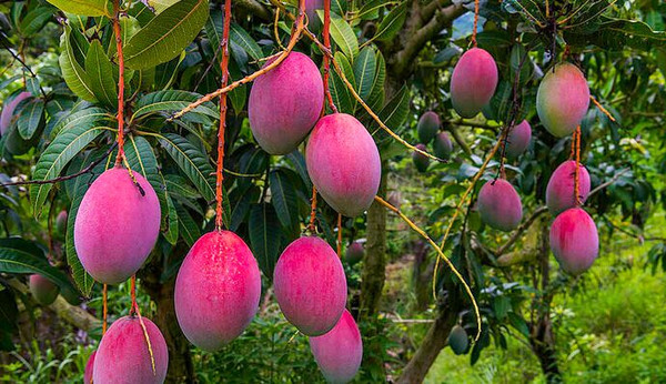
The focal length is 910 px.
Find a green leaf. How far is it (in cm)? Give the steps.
Location: (71, 216)
Endpoints: (83, 295), (93, 157)
Apparent span = sqrt((93 - 83)^2 + (295 - 157)^2) = 138 px
True span ≈ 16.1 cm
Distance from the camera = focal length * true span / apparent span = 910 * 16.1 / 138 = 106.2 cm
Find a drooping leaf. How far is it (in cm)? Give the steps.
Location: (59, 160)
Endpoints: (30, 199), (84, 125)
Apparent span = sqrt((84 - 30)^2 + (199 - 125)^2) = 92 px
True span ≈ 10.1 cm
Distance from the camera = focal length * true span / apparent span = 910 * 10.1 / 92 = 99.9 cm
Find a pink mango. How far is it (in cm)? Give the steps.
Location: (217, 290)
Endpoints: (205, 350), (228, 231)
Apparent span = sqrt((228 - 205)^2 + (350 - 231)^2) = 121 px
True span ≈ 11.9 cm
Distance from the camera = focal length * true span / apparent span = 910 * 11.9 / 121 = 89.5 cm
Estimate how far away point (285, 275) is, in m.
0.974
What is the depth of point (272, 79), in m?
0.926
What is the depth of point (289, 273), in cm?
97.2
